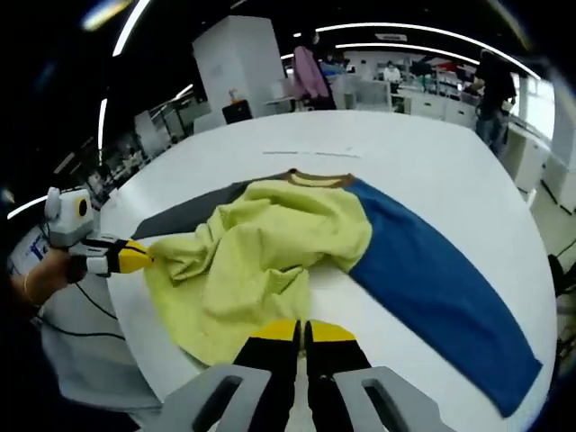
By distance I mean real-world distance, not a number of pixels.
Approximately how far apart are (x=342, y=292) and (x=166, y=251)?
0.740ft

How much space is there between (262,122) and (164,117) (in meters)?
4.45

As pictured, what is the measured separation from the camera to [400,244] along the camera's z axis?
0.21 meters

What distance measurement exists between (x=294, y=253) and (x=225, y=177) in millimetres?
363

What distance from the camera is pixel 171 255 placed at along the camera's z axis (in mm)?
206

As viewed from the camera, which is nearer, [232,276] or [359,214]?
[232,276]

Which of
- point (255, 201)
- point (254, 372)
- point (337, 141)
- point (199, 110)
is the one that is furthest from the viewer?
point (199, 110)

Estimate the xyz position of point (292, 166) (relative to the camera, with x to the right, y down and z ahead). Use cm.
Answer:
(-1.3, -14.5, 41.5)

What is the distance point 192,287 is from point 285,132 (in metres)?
0.61

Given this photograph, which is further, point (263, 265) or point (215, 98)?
point (215, 98)

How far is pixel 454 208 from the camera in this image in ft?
0.75

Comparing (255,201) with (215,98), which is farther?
(215,98)

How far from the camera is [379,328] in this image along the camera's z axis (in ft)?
0.51

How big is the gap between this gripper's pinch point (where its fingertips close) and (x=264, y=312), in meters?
0.06

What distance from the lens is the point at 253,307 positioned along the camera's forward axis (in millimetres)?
164

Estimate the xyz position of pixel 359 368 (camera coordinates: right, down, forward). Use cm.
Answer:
(2.3, 5.2, 5.6)

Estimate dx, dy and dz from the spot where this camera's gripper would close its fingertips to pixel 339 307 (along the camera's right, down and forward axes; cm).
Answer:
(3.2, 2.3, 5.4)

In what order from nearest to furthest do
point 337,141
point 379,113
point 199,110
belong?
1. point 337,141
2. point 379,113
3. point 199,110

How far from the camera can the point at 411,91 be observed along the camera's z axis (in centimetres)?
138.0

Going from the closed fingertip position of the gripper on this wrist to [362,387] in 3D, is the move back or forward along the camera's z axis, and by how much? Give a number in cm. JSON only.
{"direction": "back", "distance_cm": 8.3}

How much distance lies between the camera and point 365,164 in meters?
0.36

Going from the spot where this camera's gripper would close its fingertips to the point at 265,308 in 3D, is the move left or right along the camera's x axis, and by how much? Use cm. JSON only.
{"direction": "left", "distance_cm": 4.2}

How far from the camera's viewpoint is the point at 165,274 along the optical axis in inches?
8.33

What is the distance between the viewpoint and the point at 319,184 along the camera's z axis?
13.02 inches

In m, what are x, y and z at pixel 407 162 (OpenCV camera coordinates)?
(0.232, -0.145, 0.339)

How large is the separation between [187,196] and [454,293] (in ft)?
1.91

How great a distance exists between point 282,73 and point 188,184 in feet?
10.49
